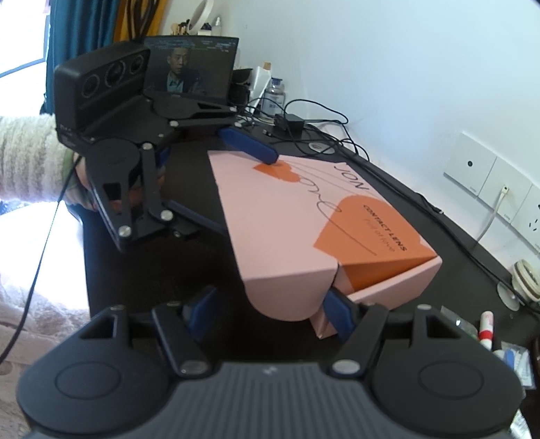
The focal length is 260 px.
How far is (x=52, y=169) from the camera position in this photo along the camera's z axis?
0.671 ft

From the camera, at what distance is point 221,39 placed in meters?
0.631

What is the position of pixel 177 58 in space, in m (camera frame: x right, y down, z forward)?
(-0.292, -0.516, 0.664)

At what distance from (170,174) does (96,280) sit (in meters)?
0.211

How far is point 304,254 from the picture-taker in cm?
13.3

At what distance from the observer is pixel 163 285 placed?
0.696ft

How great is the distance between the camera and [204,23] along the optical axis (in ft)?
2.979

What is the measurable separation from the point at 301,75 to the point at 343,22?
0.734 ft

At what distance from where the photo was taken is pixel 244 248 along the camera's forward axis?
0.420ft

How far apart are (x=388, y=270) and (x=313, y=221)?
5.8 cm

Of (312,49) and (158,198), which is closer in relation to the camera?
(158,198)

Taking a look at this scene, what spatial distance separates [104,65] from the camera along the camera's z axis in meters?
0.129

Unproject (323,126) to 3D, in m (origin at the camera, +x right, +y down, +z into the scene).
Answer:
(0.146, -0.258, 0.669)

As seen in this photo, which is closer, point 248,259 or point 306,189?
point 248,259

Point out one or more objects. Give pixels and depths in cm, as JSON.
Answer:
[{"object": "box", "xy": [302, 219], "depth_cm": 15.8}, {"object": "laptop", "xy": [190, 68], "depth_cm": 68.0}, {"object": "black desk", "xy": [406, 209], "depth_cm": 40.6}]

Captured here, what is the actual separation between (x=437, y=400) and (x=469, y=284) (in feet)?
1.131

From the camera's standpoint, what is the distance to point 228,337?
0.607 ft
